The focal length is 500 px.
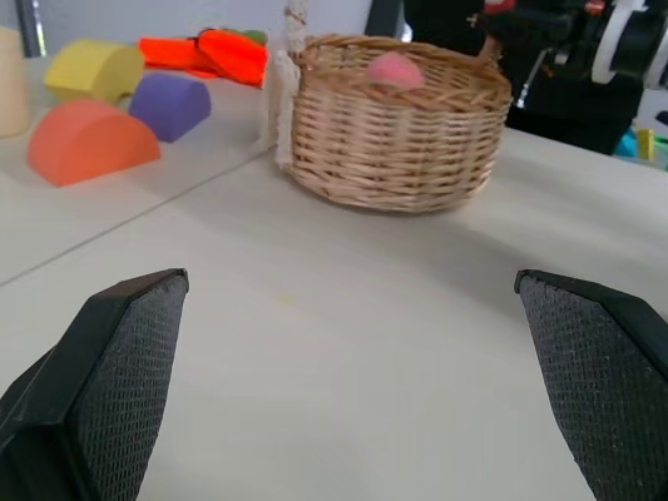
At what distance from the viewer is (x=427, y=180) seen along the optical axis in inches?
15.51

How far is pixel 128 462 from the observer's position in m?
0.07

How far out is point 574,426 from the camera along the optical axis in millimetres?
85

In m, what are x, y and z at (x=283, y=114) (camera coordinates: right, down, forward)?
(-0.041, -0.111, 0.402)

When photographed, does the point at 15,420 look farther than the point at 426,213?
No

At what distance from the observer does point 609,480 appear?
0.245 feet

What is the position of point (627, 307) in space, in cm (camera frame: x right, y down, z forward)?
(4.4, 0.9, 7.6)

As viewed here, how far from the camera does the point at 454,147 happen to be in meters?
0.38

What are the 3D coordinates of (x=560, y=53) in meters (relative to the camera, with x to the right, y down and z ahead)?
(0.180, -0.157, 0.400)

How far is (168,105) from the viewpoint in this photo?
48.2 centimetres

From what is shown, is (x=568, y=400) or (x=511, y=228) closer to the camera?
(x=568, y=400)

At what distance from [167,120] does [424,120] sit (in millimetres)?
261

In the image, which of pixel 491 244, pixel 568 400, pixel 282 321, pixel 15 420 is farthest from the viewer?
pixel 491 244

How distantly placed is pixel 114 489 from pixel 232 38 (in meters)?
0.72

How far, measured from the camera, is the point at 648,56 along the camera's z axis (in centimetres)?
37.2

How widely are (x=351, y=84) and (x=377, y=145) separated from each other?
49 millimetres

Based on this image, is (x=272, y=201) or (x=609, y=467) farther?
(x=272, y=201)

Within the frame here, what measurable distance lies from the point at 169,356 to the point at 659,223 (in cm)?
53.3

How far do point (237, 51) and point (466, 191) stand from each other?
1.423ft

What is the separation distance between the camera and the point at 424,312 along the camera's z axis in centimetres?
30.3

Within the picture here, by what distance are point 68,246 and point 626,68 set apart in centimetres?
42.3

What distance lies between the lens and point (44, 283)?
0.905ft

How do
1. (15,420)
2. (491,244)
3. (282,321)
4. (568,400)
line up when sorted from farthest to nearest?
(491,244), (282,321), (568,400), (15,420)
